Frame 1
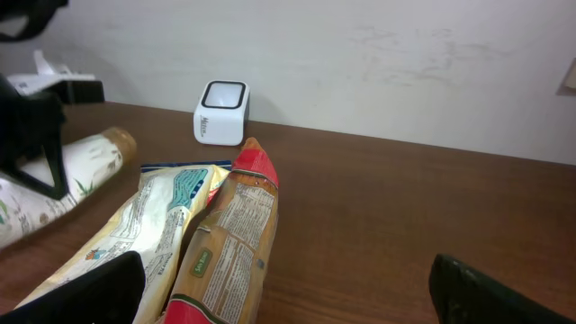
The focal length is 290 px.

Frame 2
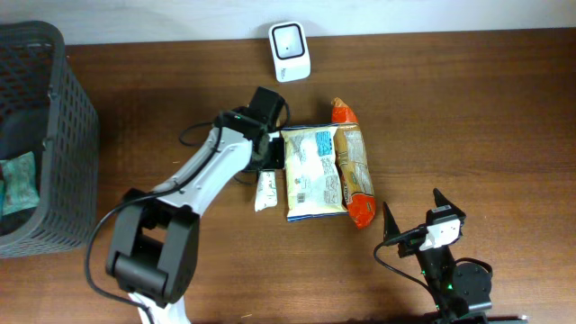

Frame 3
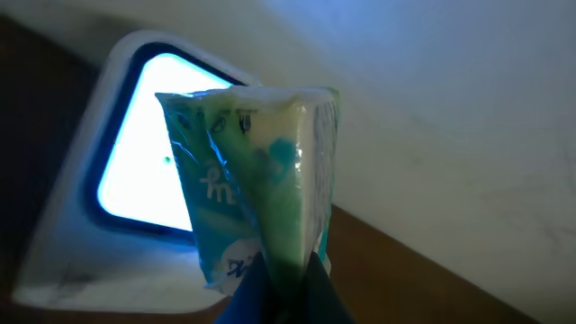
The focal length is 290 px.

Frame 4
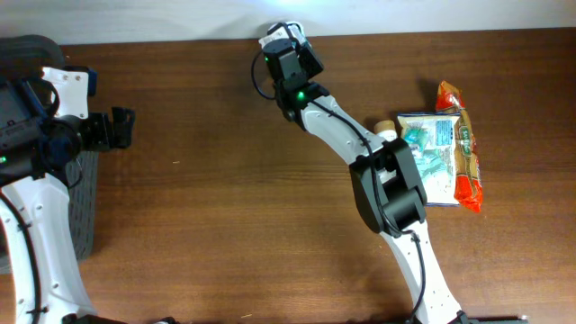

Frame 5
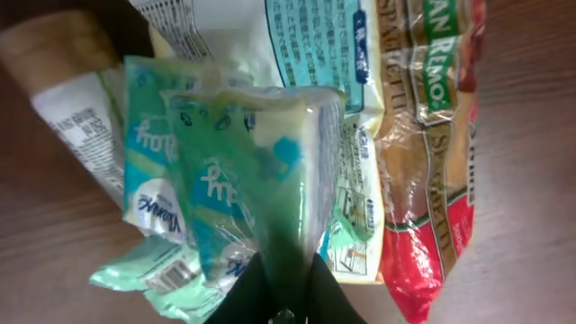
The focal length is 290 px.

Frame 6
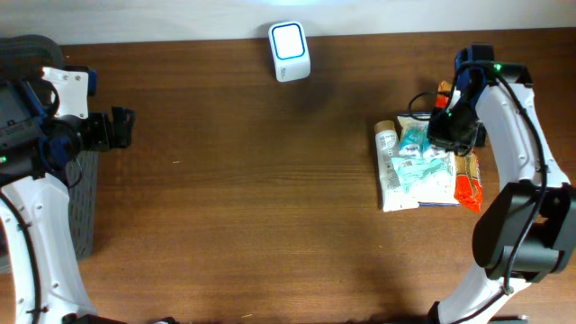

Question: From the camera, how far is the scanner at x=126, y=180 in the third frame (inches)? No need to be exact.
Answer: 5 inches.

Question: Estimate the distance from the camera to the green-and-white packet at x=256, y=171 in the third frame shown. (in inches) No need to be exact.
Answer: 3 inches.

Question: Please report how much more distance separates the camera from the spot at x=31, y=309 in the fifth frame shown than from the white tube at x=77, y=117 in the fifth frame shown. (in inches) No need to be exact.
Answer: 5 inches.

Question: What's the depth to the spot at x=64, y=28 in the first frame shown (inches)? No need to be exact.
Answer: 26 inches.

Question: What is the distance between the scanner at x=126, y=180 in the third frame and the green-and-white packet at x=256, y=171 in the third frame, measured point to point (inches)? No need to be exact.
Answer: 3 inches.

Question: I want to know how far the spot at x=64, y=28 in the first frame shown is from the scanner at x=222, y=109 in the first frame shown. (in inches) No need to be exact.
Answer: 18 inches.

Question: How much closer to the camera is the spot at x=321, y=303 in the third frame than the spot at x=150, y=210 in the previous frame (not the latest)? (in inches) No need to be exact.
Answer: 3 inches.

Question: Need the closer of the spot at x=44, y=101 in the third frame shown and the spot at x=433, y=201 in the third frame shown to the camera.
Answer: The spot at x=44, y=101 in the third frame shown.

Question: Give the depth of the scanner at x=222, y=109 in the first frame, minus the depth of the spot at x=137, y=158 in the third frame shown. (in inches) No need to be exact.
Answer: 16 inches.

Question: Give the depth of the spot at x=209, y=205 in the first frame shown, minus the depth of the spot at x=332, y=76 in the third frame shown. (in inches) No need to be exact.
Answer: 4 inches.

